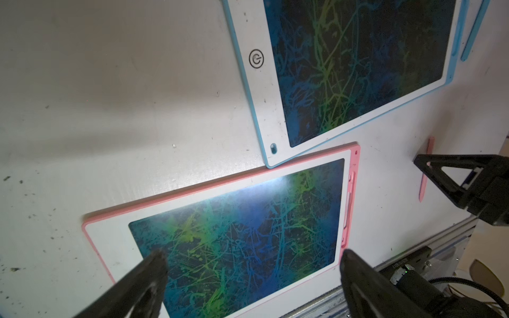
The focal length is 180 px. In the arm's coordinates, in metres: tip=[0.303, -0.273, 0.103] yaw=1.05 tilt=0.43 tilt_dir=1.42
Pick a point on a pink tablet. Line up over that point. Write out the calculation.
Pink tablet: pixel (239, 220)
Spot straight below the gripper: (217, 186)
Offset right in the image ≈ 0.021 m
Offset up in the image ≈ -0.042 m
Image right, in the arm's axes = (cos(yaw), sin(yaw)) = (cos(1.05), sin(1.05)) = (0.498, 0.867)
Image up, in the arm's axes = (-sin(yaw), cos(yaw)) = (-0.867, 0.498)
Move = offset right * image right + offset up * image up = 0.021 * (0.498, 0.867) + (-0.042) * (-0.867, 0.498) = (0.047, -0.003) m
New position = tip + move = (0.303, -0.273) + (0.047, -0.003) = (0.350, -0.276) m
Distance to move = sqrt(0.047^2 + (-0.003)^2) = 0.047 m
Already lined up (within 0.02 m)? 0.047 >= 0.02, so no
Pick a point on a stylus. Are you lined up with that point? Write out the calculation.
Stylus: pixel (423, 189)
Spot straight below the gripper: (217, 186)
Offset right in the image ≈ 0.365 m
Offset up in the image ≈ -0.071 m
Image right, in the arm's axes = (cos(yaw), sin(yaw)) = (cos(1.05), sin(1.05)) = (0.498, 0.867)
Image up, in the arm's axes = (-sin(yaw), cos(yaw)) = (-0.867, 0.498)
Move = offset right * image right + offset up * image up = 0.365 * (0.498, 0.867) + (-0.071) * (-0.867, 0.498) = (0.243, 0.281) m
New position = tip + move = (0.303, -0.273) + (0.243, 0.281) = (0.546, 0.008) m
Distance to move = sqrt(0.243^2 + 0.281^2) = 0.371 m
Lined up (within 0.02 m)? 0.371 >= 0.02, so no
